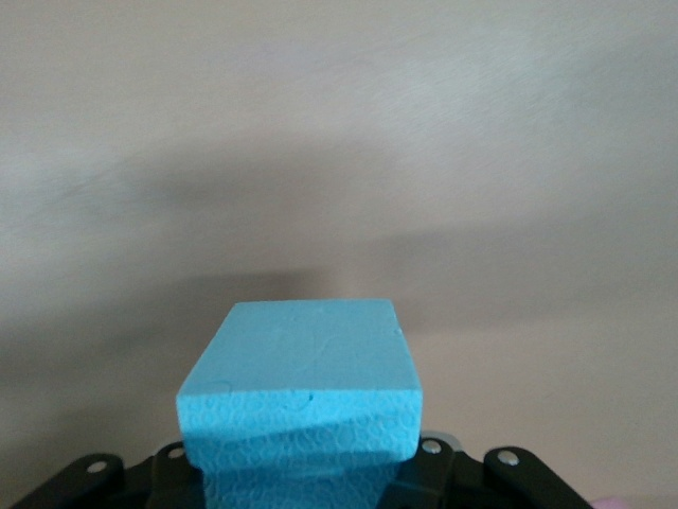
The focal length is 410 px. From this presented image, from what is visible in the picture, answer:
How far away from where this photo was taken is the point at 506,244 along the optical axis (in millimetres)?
238

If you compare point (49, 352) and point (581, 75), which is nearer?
point (581, 75)

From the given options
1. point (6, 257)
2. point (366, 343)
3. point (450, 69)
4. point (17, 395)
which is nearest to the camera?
point (366, 343)

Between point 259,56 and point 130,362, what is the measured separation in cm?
19.5

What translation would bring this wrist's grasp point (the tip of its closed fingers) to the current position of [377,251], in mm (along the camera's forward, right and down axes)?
(74, 32, -62)

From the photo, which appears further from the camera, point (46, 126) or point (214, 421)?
point (46, 126)

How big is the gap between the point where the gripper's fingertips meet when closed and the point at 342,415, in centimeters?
7.0

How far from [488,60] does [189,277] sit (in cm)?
20.4

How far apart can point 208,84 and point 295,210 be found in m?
0.08

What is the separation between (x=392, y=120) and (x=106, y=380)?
0.767 feet

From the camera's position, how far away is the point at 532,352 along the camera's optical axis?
0.840ft

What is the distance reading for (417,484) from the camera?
92 mm

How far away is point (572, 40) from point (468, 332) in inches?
6.66

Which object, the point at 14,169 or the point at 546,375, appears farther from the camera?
the point at 546,375

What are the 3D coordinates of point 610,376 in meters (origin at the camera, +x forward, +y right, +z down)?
(0.262, 0.174, 0.078)

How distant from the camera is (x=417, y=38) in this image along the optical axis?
0.21 metres

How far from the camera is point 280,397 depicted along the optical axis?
0.317 feet

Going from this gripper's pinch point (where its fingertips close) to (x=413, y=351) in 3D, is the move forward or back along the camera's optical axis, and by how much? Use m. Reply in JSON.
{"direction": "forward", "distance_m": 0.091}

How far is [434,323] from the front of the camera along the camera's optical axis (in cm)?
25.0

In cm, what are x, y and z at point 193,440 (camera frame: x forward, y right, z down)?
(10.0, -3.6, 4.5)

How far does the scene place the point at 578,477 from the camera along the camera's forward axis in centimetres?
28.1

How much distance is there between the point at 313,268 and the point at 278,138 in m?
0.07

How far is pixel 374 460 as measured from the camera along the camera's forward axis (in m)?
0.10

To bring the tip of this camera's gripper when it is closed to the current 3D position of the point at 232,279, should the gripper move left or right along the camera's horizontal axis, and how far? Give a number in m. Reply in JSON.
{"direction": "left", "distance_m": 0.053}

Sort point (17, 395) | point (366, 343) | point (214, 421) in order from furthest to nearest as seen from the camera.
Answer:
point (17, 395)
point (366, 343)
point (214, 421)

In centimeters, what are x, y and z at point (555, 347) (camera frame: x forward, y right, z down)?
(25.6, 13.4, 5.7)

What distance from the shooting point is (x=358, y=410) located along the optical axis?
0.10 m
